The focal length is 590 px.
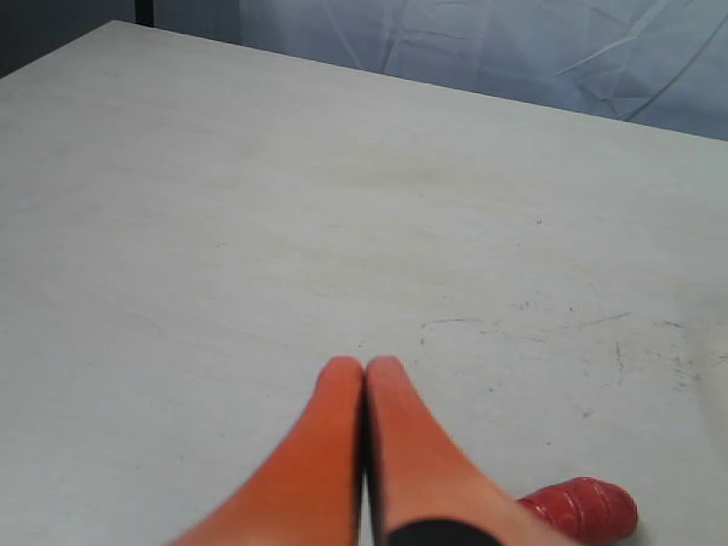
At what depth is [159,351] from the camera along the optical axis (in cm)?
32.7

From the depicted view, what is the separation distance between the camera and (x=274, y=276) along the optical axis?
38.4 cm

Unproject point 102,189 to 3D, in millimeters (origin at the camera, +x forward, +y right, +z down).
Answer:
(434, -191, -61)

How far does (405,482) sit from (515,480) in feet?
0.790

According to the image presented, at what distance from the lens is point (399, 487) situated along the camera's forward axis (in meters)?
0.075

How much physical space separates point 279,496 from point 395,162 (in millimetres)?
464

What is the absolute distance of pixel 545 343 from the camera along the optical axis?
14.45 inches

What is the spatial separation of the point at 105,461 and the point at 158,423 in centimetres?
2.8

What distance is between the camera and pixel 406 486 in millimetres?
75

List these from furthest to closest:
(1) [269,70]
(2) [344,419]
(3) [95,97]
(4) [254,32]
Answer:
1. (4) [254,32]
2. (1) [269,70]
3. (3) [95,97]
4. (2) [344,419]

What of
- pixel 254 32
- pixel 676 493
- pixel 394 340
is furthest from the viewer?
pixel 254 32

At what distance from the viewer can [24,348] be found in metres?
0.318

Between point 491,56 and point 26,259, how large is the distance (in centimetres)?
54.8

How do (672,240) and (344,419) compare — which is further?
(672,240)

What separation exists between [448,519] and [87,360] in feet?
0.964

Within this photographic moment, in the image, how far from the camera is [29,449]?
27.5 cm

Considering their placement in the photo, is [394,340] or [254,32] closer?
[394,340]

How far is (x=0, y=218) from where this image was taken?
39.6 centimetres

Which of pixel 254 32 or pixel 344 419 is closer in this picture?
pixel 344 419

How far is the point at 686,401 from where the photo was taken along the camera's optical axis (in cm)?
34.6

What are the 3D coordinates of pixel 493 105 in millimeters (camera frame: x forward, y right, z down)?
(641, 140, -181)

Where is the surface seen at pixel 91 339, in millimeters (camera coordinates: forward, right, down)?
(327, -148, 36)

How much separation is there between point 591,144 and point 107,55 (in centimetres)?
50.8
